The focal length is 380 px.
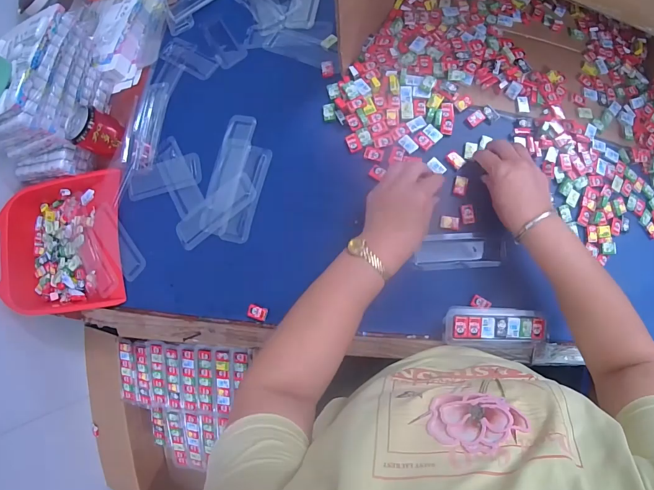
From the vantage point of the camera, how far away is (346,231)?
1.692 ft

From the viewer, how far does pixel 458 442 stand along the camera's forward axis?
0.743ft

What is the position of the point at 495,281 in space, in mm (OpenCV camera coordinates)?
(232, 49, 493)

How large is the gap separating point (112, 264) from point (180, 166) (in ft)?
0.63

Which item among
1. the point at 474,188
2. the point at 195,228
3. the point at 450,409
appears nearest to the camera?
the point at 450,409

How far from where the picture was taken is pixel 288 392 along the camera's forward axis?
33.8cm

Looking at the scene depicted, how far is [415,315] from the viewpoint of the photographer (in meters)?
0.50

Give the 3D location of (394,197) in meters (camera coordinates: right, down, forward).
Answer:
(0.075, -0.055, 0.428)

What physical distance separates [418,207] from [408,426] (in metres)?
0.25

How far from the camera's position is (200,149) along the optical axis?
55.0 centimetres

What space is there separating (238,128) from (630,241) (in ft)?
2.02

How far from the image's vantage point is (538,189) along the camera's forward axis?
39.6cm

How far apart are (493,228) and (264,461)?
16.31 inches

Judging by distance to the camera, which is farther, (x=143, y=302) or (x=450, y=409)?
(x=143, y=302)

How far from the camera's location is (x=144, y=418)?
759mm

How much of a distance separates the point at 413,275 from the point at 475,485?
339mm

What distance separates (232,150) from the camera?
546mm

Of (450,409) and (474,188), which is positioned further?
(474,188)

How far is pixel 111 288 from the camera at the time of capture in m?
0.56

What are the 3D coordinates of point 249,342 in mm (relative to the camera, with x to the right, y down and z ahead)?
(-107, 127, 496)

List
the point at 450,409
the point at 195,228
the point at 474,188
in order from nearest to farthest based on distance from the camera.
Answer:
the point at 450,409 < the point at 474,188 < the point at 195,228

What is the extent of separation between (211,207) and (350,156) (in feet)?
0.69

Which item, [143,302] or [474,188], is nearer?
[474,188]
